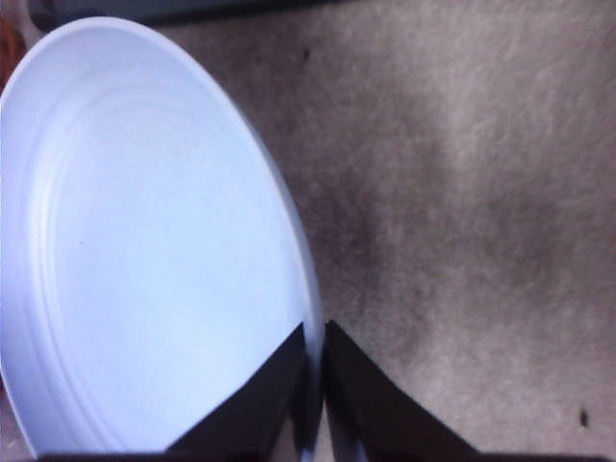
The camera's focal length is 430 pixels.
Query: Please compute the straight-line distance between point (520, 214) and point (339, 195).
(A) 1.6 cm
(B) 3.3 cm
(C) 0.8 cm
(D) 6.6 cm
Result: D
Query: Camera-to-point (97, 95) range?
(A) 16.8 cm
(B) 26.8 cm
(C) 42.7 cm
Result: A
Query: What is the range offset of point (306, 123) behind point (593, 321)?
(A) 7.8 cm
(B) 2.7 cm
(C) 4.6 cm
Result: C
Query: What's the depth of point (357, 294) in this frame?
(A) 10.0 cm
(B) 5.8 cm
(C) 17.0 cm
(D) 3.4 cm
Result: C
Query: Find the depth of point (339, 195).
(A) 33.8 cm
(B) 17.5 cm
(C) 9.0 cm
Result: B
Query: Is the camera closer to point (520, 214) than to point (264, 24)?
(A) No
(B) Yes
Result: B
